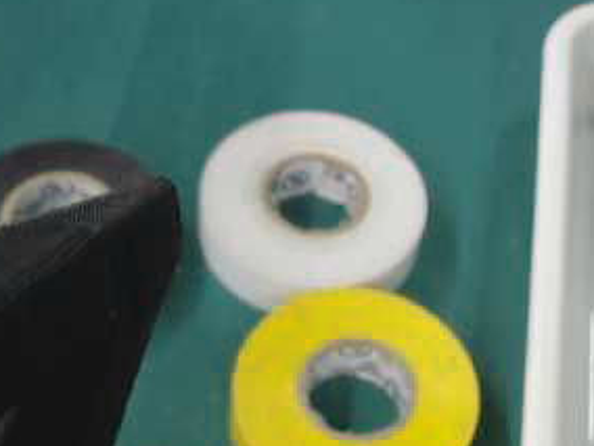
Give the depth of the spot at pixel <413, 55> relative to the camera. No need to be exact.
Approximately 52 centimetres

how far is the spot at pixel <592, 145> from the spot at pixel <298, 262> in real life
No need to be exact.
Approximately 13 centimetres

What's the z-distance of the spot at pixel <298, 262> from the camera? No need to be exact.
Approximately 43 centimetres

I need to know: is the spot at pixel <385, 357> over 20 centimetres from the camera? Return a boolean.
True

